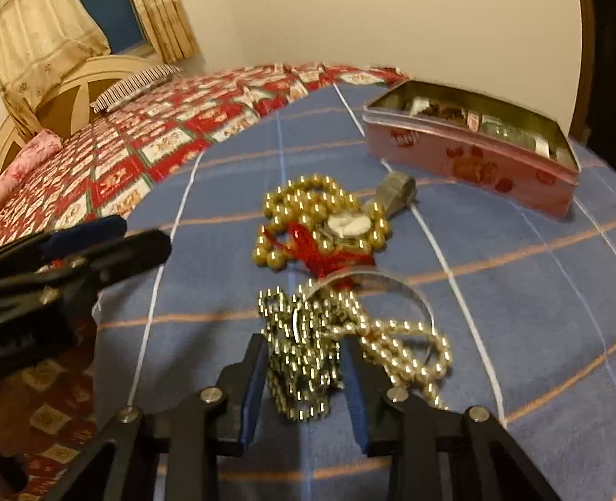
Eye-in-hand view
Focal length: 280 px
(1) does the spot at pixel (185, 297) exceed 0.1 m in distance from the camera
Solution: Yes
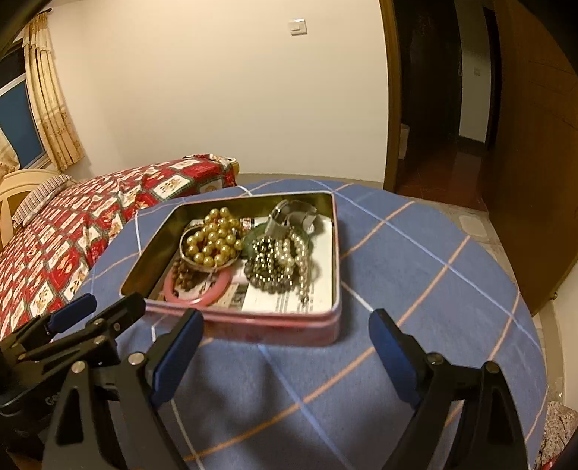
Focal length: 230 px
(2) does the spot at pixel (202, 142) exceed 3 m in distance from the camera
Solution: No
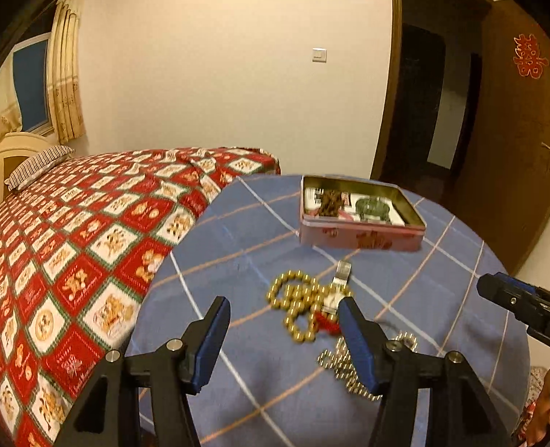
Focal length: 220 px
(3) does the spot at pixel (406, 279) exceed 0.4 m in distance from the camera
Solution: No
